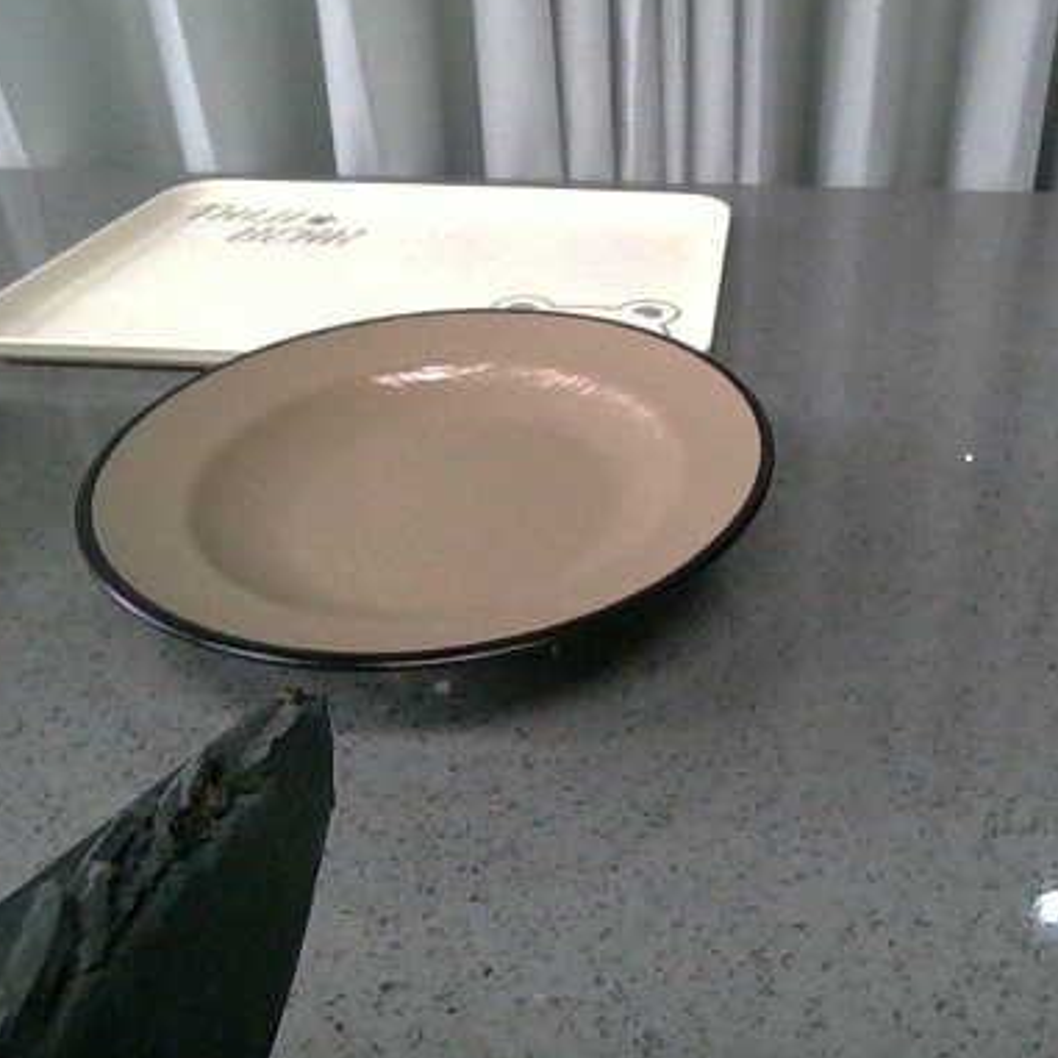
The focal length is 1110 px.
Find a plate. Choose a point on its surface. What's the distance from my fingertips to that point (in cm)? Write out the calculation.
Where the fingertips would meet: at (754, 722), depth: about 10.0 cm
Plate: at (431, 490), depth: about 40.4 cm
Ahead = object depth - fingertip depth = 40.4 - 10.0 = 30.4 cm
Right of the fingertips: about -9.4 cm
Down from the fingertips: about -1.7 cm
Distance = sqrt(ahead^2 + right^2 + down^2) = sqrt(30.4^2 + (-9.4)^2 + (-1.7)^2) = 31.9 cm
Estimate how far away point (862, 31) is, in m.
0.76
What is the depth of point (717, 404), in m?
0.40
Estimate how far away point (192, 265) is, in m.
0.66
